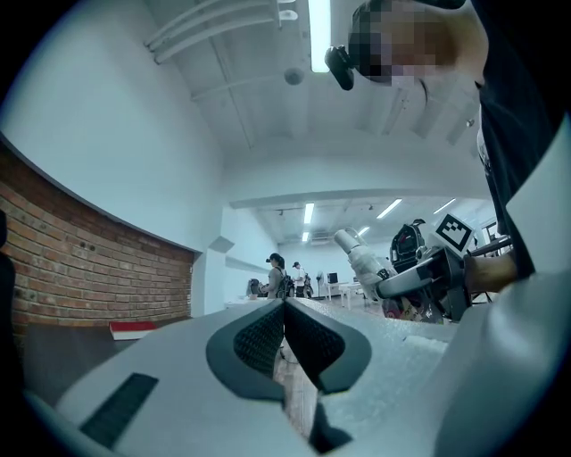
1. Pick the nearer of the spot at pixel column 325, row 143 and the spot at pixel column 200, row 139.
the spot at pixel column 200, row 139
2. Need to know the nearer one: the spot at pixel column 250, row 142 or the spot at pixel column 257, row 237.
the spot at pixel column 250, row 142
3. 0.7m: is the spot at pixel column 174, row 273 farther than that from the camera?
yes
4. Does the spot at pixel column 361, row 201 lie beyond 9.2m of the camera?
no
5. I'd like the distance from the camera to the spot at pixel column 292, row 212.
4.28m
6. The spot at pixel column 292, row 212 is how far from the spot at pixel column 257, row 237?
1.38m
